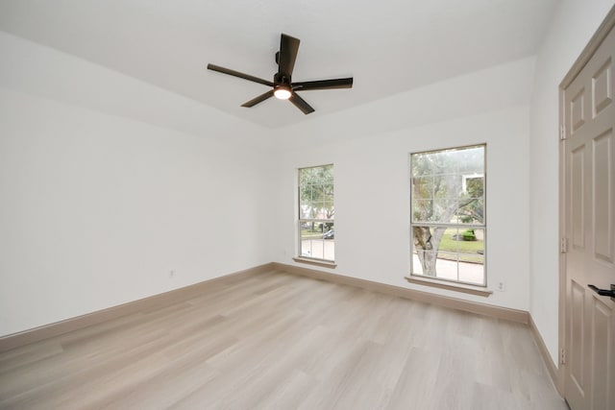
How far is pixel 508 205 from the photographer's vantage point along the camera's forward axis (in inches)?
112

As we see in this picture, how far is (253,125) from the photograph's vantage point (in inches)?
165

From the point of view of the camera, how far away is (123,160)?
3.05 m

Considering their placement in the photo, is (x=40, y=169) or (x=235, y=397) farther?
(x=40, y=169)

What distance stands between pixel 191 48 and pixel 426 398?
3529mm

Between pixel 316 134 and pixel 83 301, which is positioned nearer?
pixel 83 301

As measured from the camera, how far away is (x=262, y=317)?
2945mm

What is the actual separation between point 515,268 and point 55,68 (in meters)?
5.41

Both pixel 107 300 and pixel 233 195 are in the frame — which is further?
pixel 233 195

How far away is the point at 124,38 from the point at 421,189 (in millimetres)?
3867

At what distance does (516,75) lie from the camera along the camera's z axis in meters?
2.48

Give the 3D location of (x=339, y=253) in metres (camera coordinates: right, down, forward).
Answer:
(0.59, 0.89, 4.27)

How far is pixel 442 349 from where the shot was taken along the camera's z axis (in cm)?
224

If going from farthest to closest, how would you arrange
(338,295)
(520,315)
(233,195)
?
(233,195) → (338,295) → (520,315)

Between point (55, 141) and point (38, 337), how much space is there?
81.7 inches

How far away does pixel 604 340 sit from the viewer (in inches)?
46.6

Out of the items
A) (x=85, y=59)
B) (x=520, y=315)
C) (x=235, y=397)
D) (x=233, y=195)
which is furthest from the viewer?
(x=233, y=195)

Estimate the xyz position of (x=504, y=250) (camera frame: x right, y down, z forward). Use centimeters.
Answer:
(241, 55, 288)

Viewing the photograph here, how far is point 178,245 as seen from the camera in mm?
3611

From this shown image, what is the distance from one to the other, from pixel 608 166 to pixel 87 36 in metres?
3.76

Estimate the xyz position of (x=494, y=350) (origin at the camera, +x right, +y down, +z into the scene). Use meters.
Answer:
(1.77, 1.38, 2.22)

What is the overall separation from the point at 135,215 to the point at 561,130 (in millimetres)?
4474

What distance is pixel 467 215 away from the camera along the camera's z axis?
10.5 ft
